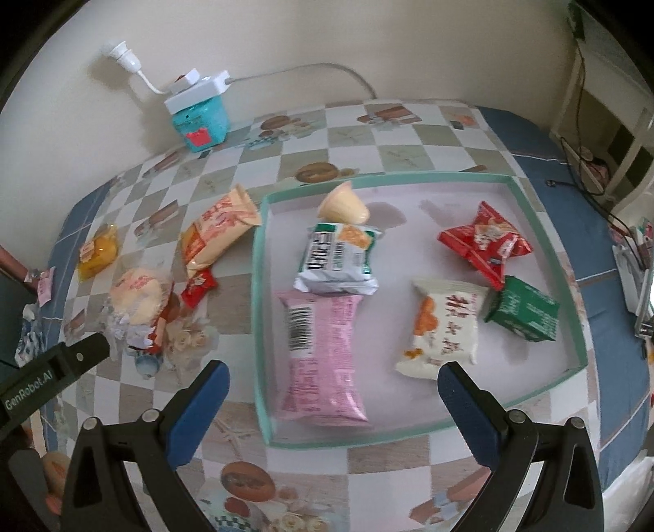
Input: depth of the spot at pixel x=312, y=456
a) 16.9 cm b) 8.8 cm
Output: a)
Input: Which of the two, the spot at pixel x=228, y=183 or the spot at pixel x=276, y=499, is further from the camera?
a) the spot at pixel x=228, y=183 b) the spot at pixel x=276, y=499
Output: a)
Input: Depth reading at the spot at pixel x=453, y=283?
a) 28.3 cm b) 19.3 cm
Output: b)
